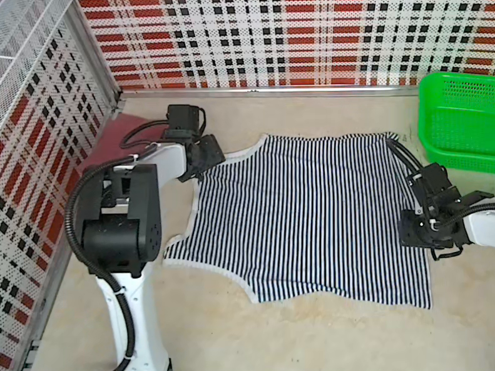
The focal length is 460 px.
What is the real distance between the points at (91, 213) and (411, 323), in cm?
59.4
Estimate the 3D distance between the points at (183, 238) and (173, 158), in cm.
27.5
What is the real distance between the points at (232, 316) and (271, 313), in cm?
7.4
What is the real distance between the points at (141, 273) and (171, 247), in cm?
35.0
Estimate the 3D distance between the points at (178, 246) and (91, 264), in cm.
36.4
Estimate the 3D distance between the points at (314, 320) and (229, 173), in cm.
38.3
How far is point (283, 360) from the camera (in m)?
0.818
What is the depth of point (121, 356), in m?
0.623
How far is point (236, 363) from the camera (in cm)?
81.3
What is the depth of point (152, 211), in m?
0.593
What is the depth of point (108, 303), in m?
0.600
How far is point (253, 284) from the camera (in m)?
0.889
